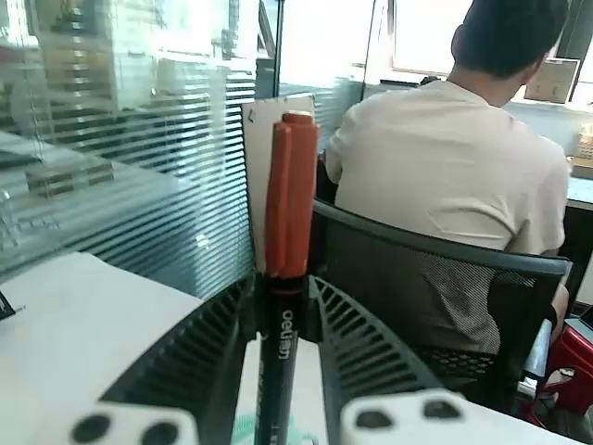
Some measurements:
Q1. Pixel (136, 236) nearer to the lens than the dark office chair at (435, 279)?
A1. Nope

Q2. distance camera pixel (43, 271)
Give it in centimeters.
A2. 70.1 centimeters

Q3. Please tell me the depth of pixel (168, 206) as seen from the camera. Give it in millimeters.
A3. 1082 millimeters

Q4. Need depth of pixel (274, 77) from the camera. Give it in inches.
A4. 54.8 inches

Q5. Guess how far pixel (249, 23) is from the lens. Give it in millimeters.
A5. 1228 millimeters

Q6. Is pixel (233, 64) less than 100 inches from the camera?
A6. Yep

